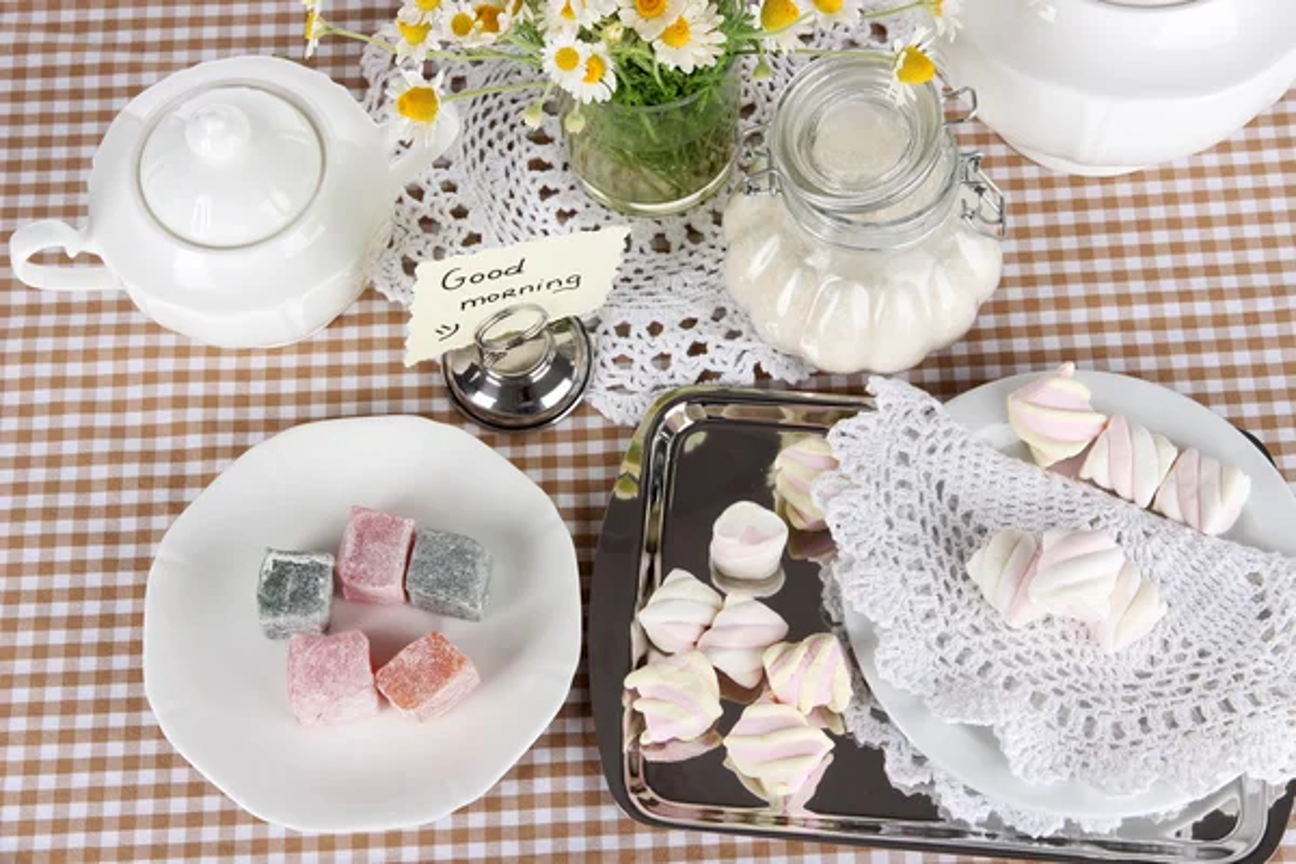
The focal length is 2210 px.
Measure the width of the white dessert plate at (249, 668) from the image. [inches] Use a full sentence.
From the image, the width of the white dessert plate at (249, 668) is estimated at 7.7 inches.
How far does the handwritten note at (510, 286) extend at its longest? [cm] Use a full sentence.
The actual length of the handwritten note at (510, 286) is close to 9.5 centimeters.
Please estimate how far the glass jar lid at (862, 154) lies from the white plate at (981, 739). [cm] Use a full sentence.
The actual distance between the glass jar lid at (862, 154) and the white plate at (981, 739) is close to 24.5 centimeters.
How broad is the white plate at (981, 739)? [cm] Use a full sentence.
The estimated width of the white plate at (981, 739) is 19.6 centimeters.
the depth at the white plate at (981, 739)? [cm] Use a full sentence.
From the lens, the white plate at (981, 739) is about 90.8 centimeters away.
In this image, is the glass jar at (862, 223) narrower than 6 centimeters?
Nope
